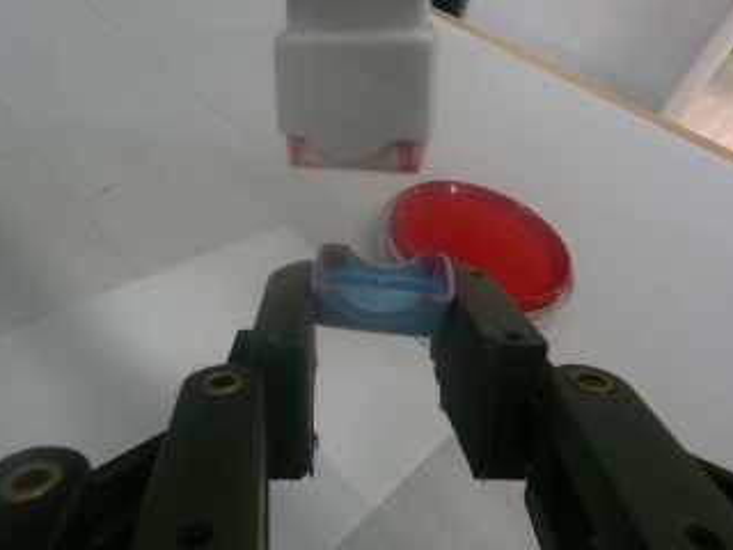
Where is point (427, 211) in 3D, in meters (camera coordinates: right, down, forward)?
(0.025, -0.026, 0.210)

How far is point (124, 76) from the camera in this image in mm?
259

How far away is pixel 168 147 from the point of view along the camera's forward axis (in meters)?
0.222

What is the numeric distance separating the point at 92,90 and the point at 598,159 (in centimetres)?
29.4

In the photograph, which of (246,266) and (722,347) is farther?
(722,347)

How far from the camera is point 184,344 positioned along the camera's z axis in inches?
5.91

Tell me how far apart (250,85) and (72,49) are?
4.01 inches

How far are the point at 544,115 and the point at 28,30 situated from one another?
0.327m

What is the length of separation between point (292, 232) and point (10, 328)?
102 millimetres

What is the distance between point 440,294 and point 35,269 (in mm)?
141

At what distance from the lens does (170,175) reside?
208 millimetres

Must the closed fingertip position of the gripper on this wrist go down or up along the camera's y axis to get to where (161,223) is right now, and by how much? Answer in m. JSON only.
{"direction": "up", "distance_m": 0.026}

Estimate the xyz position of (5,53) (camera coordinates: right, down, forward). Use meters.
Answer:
(-0.191, -0.117, 0.248)

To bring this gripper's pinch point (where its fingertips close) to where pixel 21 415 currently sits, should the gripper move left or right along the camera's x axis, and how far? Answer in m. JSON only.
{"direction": "left", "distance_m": 0.090}

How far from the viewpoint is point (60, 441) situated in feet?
0.396

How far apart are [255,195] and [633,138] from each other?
28.0 cm

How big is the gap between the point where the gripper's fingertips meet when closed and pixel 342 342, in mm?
57

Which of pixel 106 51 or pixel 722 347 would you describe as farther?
pixel 106 51

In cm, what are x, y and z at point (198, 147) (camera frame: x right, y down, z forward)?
(-7.9, -6.0, 22.8)

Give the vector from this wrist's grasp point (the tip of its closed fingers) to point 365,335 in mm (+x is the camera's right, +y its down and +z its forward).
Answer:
(-1, 14, 58)

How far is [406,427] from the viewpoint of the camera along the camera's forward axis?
150 mm

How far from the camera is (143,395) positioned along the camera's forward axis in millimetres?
135

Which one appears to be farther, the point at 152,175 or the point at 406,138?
the point at 152,175

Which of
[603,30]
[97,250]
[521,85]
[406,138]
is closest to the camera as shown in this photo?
[406,138]

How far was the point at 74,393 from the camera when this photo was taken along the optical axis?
13.0cm

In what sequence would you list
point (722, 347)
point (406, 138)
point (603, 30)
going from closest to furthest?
point (406, 138) → point (722, 347) → point (603, 30)

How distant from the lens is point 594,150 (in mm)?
327
